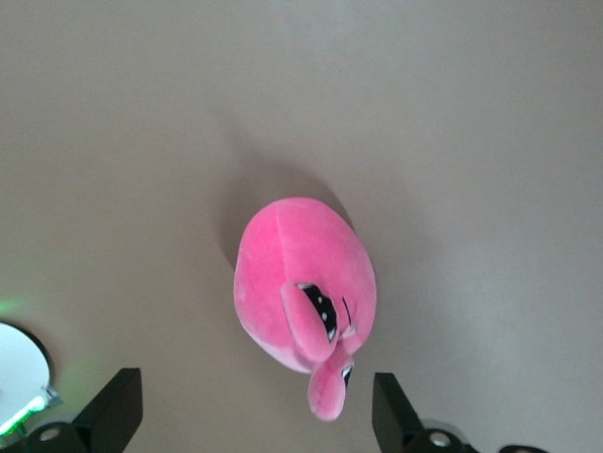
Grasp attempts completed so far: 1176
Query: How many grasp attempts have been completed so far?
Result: 1176 grasp attempts
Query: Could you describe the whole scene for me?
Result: A pink stuffed toy with black, white-spotted patches lies on a plain greyish surface, casting a soft shadow. Two dark gripper fingers reach in from the bottom edge. At the lower left there is a round white object with a glowing green light beside it.
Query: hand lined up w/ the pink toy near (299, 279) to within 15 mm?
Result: no
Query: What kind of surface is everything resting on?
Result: A plain, smooth greyish surface
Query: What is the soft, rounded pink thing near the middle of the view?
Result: A pink plush toy
